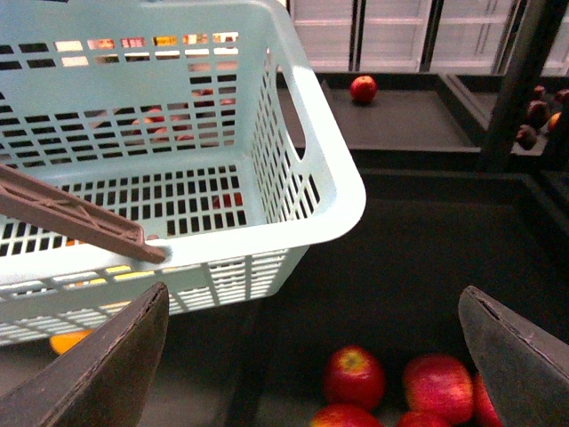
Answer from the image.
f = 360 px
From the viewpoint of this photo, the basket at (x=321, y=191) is 23.9 centimeters away.
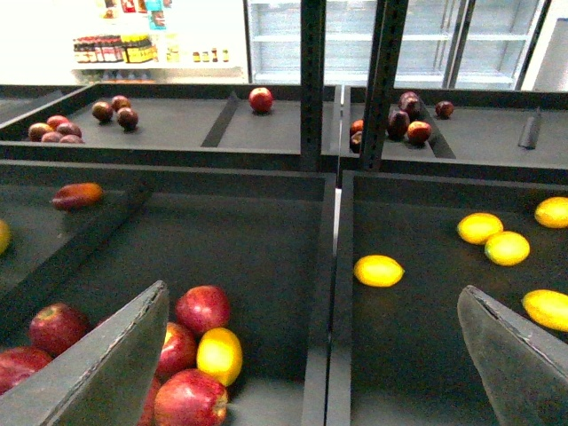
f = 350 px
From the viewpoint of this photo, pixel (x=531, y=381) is 7.5 centimeters away.
